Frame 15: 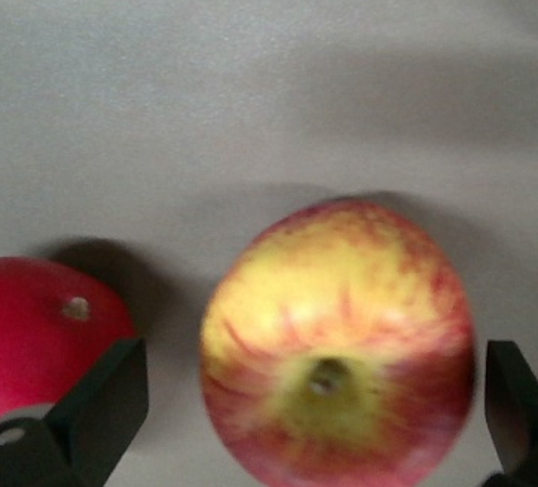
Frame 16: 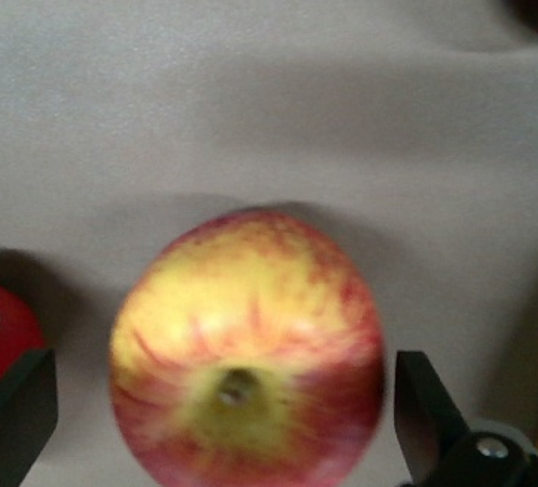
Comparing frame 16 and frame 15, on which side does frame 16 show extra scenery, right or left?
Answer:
Right.
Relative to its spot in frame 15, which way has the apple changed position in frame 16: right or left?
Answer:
Left.
